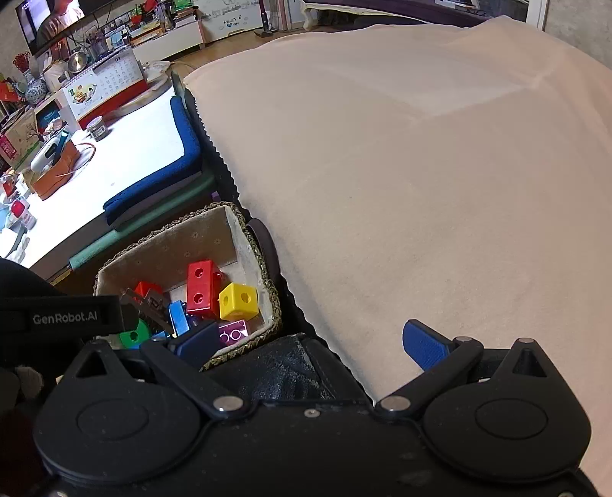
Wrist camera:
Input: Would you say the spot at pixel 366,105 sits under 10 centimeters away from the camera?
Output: No.
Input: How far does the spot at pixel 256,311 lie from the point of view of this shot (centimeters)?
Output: Approximately 33.2 centimeters.
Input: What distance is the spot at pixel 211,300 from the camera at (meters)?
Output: Approximately 0.332 meters.
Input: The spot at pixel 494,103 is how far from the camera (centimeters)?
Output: Approximately 30.7 centimeters.
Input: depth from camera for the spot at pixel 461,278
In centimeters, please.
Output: Approximately 19.4 centimeters.
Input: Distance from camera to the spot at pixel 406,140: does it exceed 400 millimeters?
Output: No.
